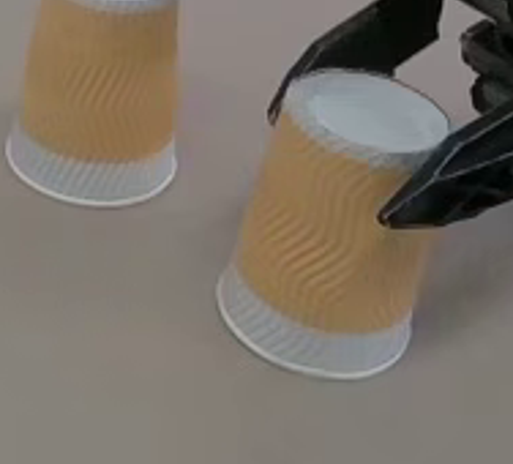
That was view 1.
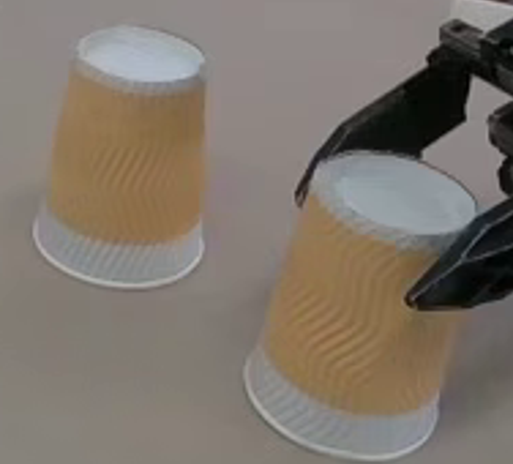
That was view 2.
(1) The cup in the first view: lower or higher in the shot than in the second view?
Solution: higher
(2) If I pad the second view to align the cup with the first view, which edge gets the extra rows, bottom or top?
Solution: bottom
